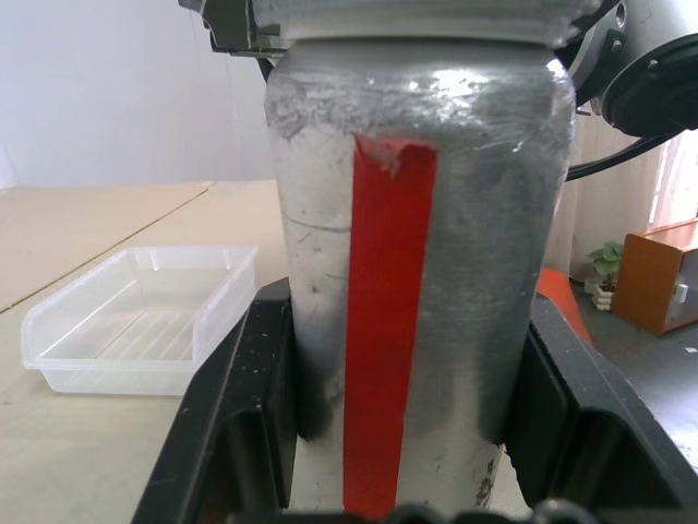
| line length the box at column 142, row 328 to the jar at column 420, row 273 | 27.5 cm |
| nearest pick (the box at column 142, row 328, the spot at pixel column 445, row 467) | The spot at pixel column 445, row 467 |
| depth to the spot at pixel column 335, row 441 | 7.5 cm |
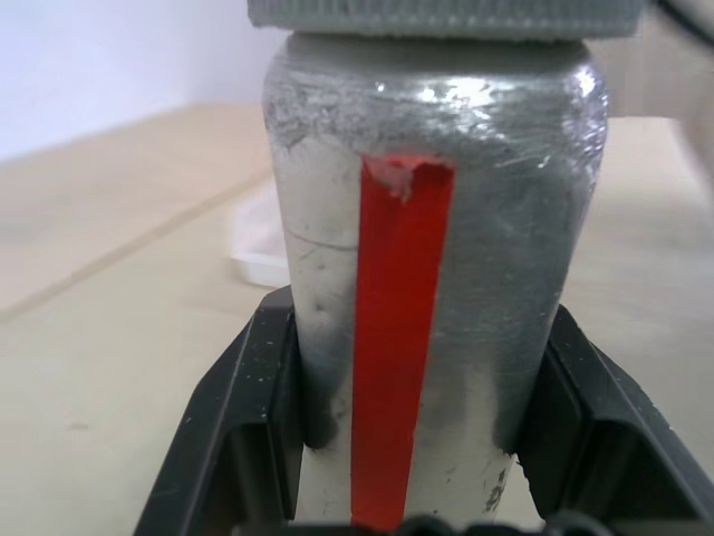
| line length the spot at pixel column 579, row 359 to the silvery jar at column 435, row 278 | 2.9 cm |
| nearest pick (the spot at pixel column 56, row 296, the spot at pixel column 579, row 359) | The spot at pixel column 579, row 359 |
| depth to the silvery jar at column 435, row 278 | 5.5 cm |
